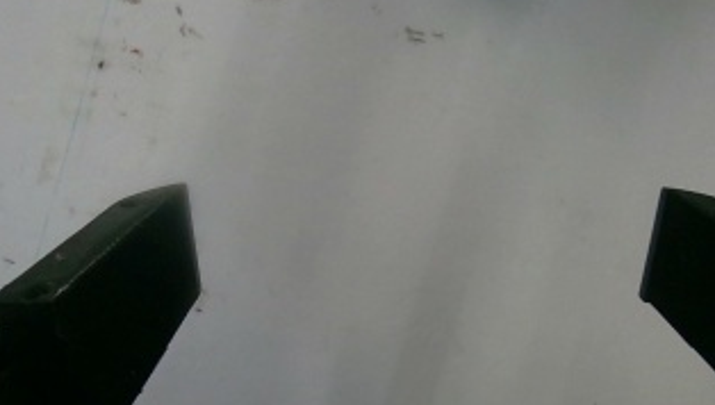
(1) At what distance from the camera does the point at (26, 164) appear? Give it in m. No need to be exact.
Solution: It's 0.22 metres away.
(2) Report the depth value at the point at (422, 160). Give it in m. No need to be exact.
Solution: The depth is 0.20 metres.
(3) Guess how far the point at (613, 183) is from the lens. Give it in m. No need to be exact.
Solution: 0.19 metres or so.
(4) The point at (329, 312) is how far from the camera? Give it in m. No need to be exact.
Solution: That's 0.20 metres.
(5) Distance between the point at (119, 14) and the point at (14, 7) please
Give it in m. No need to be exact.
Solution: I get 0.05 metres.
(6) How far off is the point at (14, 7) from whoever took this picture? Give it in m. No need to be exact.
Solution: I'd say 0.22 metres.
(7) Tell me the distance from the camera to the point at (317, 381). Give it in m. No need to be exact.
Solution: I'd estimate 0.20 metres.
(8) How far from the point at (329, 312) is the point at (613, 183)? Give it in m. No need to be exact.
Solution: I'd say 0.13 metres.
